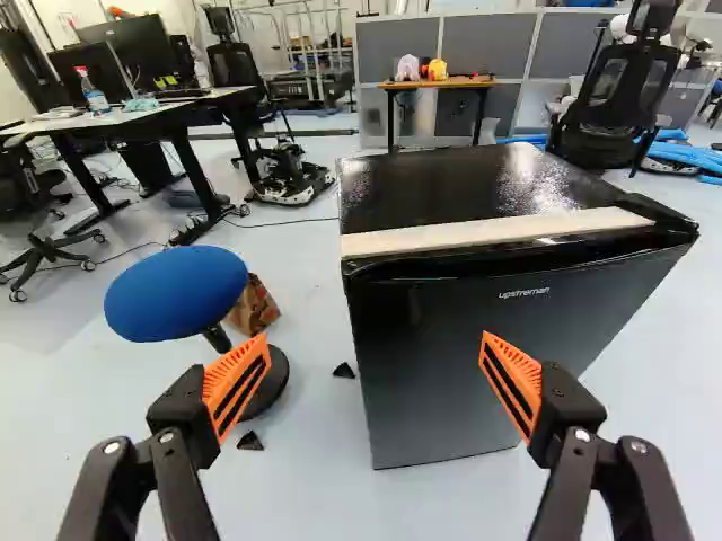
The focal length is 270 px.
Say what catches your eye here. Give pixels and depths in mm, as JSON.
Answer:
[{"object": "black fridge", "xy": [451, 362], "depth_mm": 447}, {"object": "brown bag", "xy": [252, 309], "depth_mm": 1123}]

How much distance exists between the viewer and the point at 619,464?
98mm

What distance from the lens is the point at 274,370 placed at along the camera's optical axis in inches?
38.29

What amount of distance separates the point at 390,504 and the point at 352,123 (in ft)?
15.39

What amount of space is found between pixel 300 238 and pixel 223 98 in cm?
88.5

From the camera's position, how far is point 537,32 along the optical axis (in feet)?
7.59

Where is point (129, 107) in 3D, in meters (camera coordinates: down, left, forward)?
(-0.842, 1.185, 1.276)

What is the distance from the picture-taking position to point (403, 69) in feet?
7.71

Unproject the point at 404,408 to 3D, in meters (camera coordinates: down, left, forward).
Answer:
(0.260, -0.065, 0.544)

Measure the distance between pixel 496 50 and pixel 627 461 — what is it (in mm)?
3357

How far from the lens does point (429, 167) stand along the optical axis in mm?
527

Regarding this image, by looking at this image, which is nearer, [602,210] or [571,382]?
[571,382]

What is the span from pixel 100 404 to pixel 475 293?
140.4 cm

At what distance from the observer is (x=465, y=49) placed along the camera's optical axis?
245.1 cm

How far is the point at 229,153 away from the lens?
11.137 feet

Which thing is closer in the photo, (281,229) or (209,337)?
(209,337)

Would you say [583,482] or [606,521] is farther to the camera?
[606,521]

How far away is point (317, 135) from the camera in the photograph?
12.701 feet
